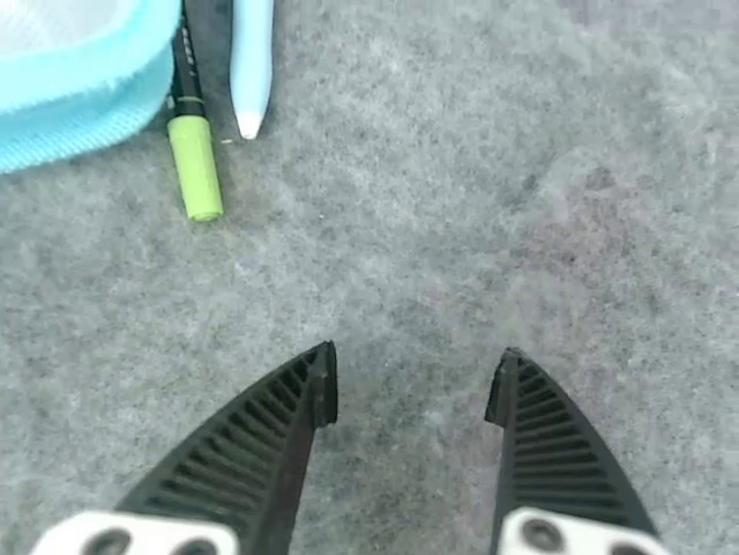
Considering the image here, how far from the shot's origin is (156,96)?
0.126 metres

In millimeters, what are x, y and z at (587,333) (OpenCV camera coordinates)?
(60, 16, 152)

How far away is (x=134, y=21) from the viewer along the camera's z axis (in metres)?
0.107

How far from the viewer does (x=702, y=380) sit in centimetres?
15.7

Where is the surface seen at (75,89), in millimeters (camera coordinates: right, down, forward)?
(-61, -38, 105)

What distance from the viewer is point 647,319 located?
0.156 metres

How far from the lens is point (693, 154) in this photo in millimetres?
164

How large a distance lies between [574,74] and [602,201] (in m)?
0.040

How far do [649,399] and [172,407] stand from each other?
5.23 inches

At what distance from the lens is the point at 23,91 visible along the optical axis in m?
0.101

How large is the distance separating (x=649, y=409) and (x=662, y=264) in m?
0.044

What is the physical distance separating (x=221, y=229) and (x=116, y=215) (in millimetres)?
26

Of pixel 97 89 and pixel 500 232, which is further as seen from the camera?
pixel 500 232

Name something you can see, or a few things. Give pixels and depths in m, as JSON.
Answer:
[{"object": "green pen", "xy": [194, 163], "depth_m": 0.133}]

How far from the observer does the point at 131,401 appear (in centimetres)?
13.0

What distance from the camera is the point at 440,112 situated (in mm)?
152

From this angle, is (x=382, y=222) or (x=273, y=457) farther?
(x=382, y=222)

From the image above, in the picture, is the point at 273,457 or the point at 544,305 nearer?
the point at 273,457
